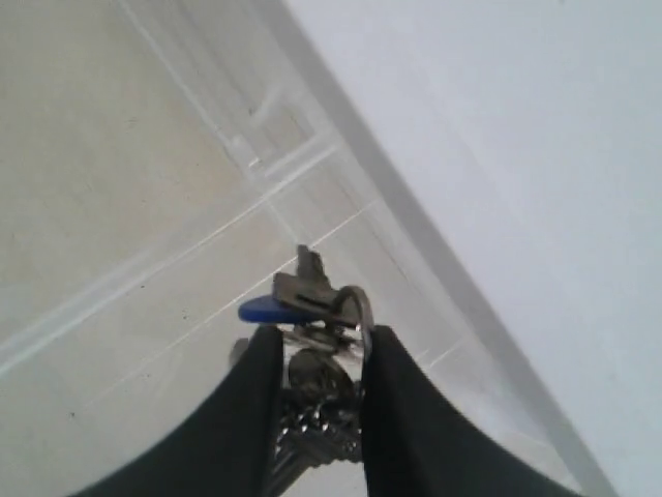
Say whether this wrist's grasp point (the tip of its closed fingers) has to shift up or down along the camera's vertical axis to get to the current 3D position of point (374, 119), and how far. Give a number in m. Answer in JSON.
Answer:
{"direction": "up", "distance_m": 0.057}

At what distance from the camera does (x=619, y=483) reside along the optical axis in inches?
5.33

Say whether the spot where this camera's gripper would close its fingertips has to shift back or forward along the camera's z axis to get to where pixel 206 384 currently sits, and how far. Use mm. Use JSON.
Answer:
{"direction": "forward", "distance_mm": 210}

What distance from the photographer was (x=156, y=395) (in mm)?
321

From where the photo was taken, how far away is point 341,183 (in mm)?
367

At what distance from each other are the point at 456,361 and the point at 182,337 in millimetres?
198

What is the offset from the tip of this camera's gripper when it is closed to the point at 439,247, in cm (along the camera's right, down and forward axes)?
(2.8, -2.7, 0.9)

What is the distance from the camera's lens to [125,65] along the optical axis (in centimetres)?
33.0

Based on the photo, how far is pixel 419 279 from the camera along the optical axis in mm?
378

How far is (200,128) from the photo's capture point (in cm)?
34.1

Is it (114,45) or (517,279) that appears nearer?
(517,279)

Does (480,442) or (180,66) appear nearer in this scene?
(480,442)

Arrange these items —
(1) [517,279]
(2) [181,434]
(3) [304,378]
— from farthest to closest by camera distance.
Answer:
(1) [517,279]
(3) [304,378]
(2) [181,434]

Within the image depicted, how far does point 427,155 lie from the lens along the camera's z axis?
125mm

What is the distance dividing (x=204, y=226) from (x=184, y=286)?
41mm

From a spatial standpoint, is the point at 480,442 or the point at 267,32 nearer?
the point at 480,442

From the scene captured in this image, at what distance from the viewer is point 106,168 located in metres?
0.322

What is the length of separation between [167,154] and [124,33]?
0.081 metres

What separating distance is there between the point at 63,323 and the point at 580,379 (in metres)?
0.286

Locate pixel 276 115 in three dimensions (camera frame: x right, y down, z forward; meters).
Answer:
(-0.037, -0.078, 0.357)

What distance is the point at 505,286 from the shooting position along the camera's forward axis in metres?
0.130

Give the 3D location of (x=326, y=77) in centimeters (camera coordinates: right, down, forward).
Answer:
(-0.1, -3.5, 11.9)

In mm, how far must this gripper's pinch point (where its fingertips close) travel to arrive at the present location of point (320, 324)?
10

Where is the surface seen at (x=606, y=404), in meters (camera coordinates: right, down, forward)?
(0.073, 0.047, 0.136)

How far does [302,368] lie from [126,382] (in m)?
0.260

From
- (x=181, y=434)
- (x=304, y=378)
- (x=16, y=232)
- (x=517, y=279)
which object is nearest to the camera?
(x=181, y=434)

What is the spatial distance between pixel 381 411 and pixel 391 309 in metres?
0.288
